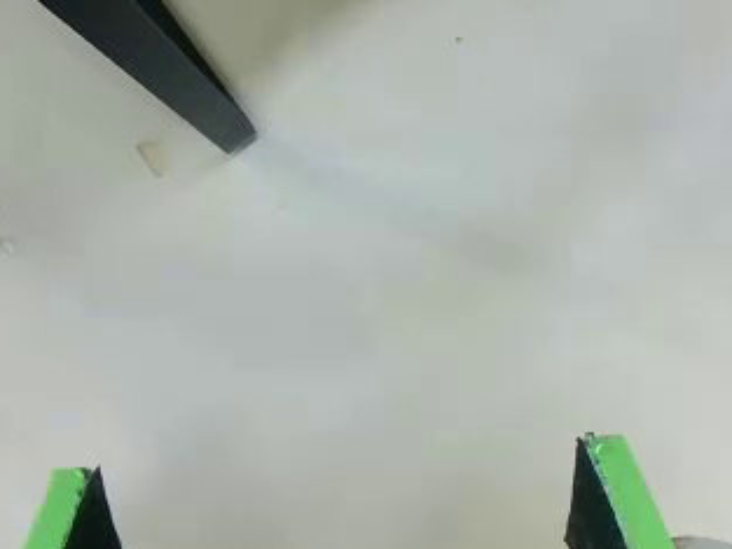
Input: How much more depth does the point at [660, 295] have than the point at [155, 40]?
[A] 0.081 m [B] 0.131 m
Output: A
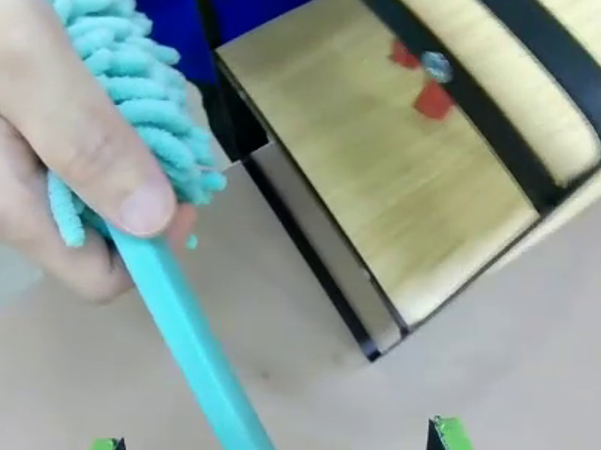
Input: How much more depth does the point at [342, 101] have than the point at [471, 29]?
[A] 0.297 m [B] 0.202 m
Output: B
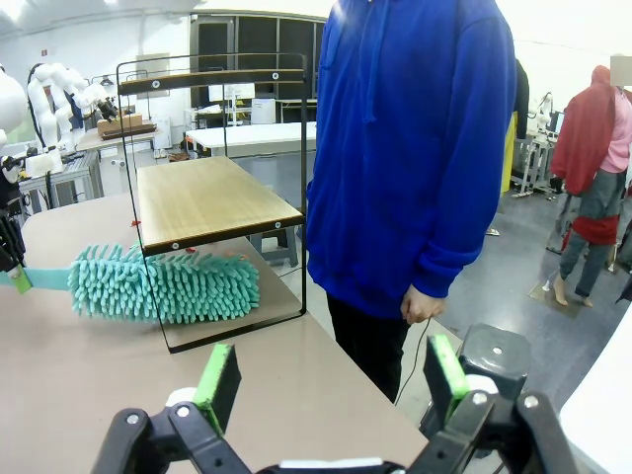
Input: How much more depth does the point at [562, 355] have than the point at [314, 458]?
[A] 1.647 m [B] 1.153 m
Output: B
